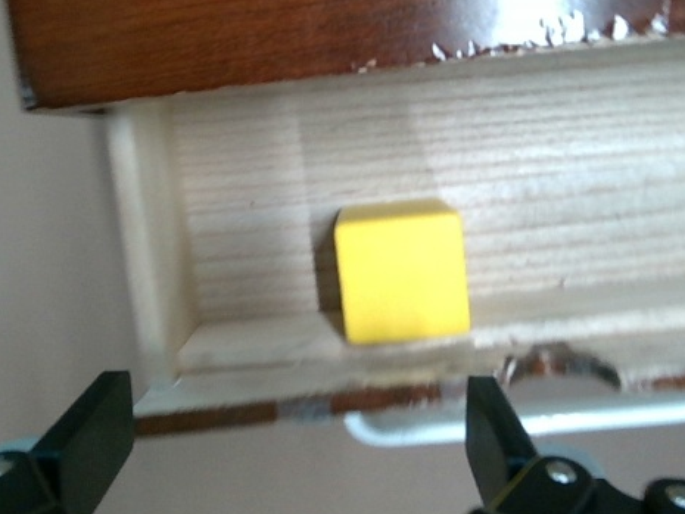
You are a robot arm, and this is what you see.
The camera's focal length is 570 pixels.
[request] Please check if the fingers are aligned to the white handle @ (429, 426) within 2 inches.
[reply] No.
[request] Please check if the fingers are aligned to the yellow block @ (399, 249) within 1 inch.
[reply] No.
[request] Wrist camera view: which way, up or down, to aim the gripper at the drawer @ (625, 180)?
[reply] Up.
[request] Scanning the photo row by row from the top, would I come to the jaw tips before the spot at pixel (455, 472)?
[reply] Yes.
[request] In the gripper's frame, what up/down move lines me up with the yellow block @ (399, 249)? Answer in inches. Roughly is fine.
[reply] Up 1 inch.
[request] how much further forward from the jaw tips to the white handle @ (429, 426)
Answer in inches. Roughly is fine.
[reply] Approximately 4 inches.
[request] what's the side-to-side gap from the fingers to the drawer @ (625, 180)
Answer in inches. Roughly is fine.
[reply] Right 6 inches.
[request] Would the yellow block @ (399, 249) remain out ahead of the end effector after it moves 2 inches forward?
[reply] Yes.
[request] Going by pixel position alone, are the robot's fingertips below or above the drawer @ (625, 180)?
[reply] In the shot, the robot's fingertips are below the drawer @ (625, 180).
